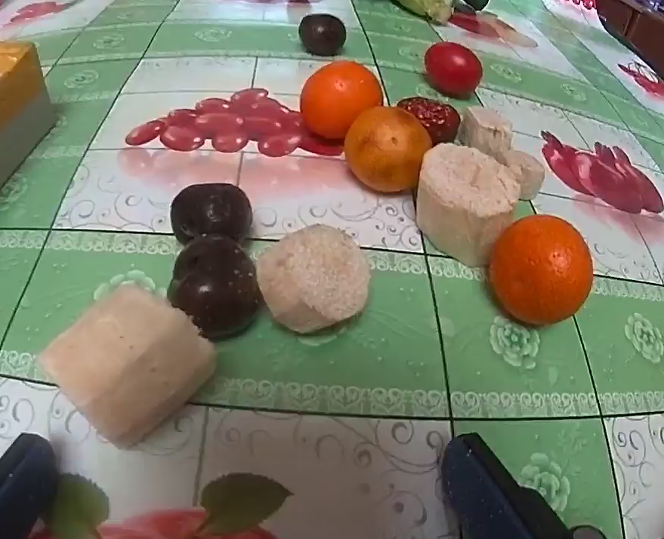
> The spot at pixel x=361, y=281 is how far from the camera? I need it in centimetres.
13.2cm
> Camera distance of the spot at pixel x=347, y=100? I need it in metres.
0.172m
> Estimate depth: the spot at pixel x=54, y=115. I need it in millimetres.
182mm
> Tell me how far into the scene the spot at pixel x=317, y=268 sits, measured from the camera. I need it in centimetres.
12.5cm
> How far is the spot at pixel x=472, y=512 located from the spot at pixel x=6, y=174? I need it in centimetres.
20.3cm
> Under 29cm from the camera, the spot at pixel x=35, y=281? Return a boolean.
true
